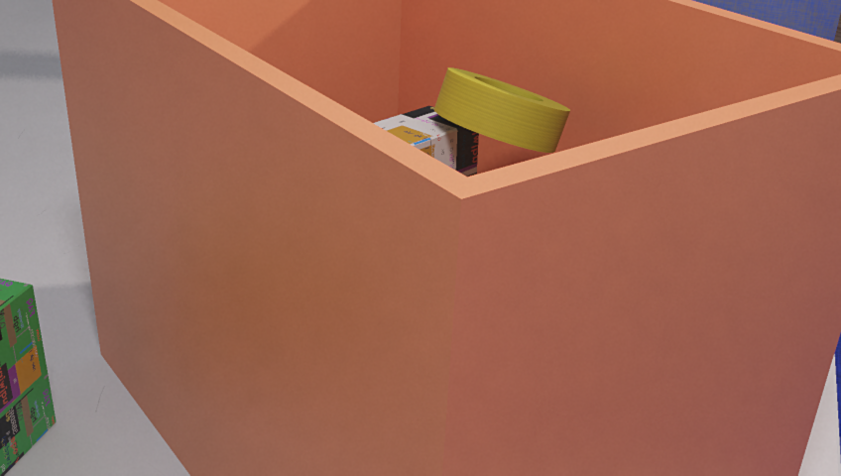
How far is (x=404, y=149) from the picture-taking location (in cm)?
24.5

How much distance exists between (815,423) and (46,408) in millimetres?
393

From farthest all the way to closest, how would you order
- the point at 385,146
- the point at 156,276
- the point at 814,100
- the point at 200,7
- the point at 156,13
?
the point at 200,7, the point at 156,276, the point at 156,13, the point at 814,100, the point at 385,146

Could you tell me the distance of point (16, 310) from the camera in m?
0.434

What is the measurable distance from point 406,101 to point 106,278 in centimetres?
19.9

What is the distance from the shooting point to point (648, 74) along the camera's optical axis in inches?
16.31

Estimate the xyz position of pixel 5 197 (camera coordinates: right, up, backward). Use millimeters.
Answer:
(-302, 29, -698)

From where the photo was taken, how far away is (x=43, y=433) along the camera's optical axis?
471mm

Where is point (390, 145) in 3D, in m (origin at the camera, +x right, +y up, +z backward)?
(-0.008, 0.024, -0.247)

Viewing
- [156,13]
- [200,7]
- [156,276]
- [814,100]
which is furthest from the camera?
[200,7]

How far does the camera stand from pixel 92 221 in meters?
0.479

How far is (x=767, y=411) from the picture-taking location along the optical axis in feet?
1.206

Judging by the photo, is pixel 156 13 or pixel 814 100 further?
pixel 156 13

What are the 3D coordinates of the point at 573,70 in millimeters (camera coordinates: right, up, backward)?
(72, 78, -450)

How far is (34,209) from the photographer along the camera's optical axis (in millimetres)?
684

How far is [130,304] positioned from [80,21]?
134mm

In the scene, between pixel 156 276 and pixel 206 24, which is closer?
pixel 156 276

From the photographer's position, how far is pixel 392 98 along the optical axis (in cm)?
57.2

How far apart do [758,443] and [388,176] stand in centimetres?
21.5

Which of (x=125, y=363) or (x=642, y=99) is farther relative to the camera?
(x=125, y=363)

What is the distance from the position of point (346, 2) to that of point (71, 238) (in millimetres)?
264

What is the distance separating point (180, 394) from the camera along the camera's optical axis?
433mm

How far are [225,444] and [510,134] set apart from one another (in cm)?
17.5
